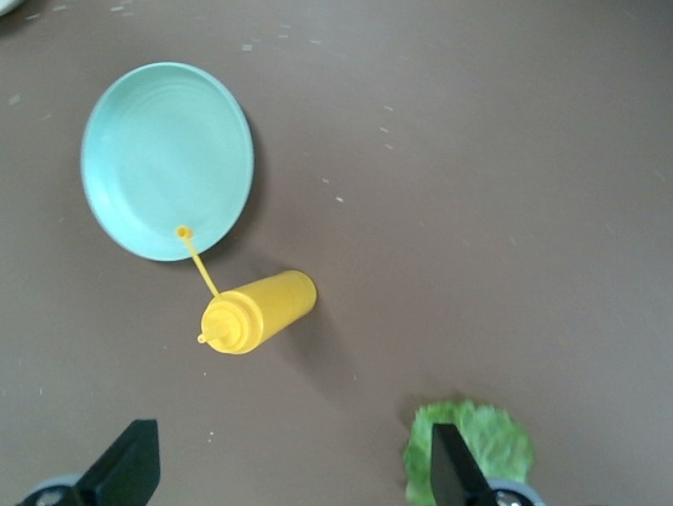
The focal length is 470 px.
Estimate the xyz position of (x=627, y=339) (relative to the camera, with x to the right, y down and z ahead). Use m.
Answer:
(0.249, 0.074, 0.401)

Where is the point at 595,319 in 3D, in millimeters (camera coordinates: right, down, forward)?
(225, 58, 406)

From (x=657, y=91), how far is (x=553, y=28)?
9.8cm

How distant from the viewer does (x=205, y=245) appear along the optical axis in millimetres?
474

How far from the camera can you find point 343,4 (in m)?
0.443

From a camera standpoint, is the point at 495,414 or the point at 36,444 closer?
the point at 495,414

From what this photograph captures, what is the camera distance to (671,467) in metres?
0.398

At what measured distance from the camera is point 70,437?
0.564 m

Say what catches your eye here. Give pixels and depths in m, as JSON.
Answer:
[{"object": "lettuce", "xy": [485, 444], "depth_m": 0.422}]

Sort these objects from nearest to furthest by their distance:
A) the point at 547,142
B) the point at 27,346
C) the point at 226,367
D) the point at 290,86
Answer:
the point at 547,142
the point at 290,86
the point at 226,367
the point at 27,346

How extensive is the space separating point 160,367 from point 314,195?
0.864ft

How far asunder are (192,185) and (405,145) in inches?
8.83

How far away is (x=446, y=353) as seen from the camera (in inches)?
17.35

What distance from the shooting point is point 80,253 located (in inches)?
21.31

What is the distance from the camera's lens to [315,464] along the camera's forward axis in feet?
1.586

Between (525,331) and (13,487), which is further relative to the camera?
(13,487)

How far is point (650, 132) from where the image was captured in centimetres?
38.6

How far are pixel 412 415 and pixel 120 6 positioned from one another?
0.526 metres
